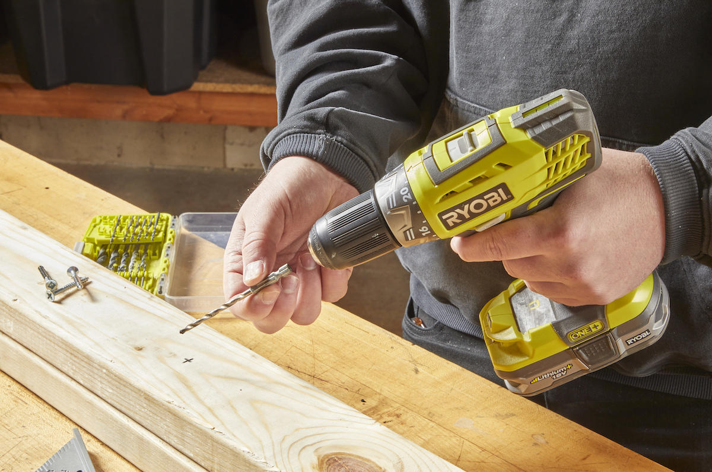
range to the twist drill bit at [242, 295]: 521 millimetres
the sweatshirt cuff at [677, 198] vs the battery pack at [568, 334] nearer: the sweatshirt cuff
the cordless drill width estimate: 193 millimetres
longest extent of the twist drill bit at [242, 295]: 94 millimetres
the battery pack at [568, 334] real-world length: 139 millimetres
larger camera distance the clear plastic box or the cordless drill: the clear plastic box
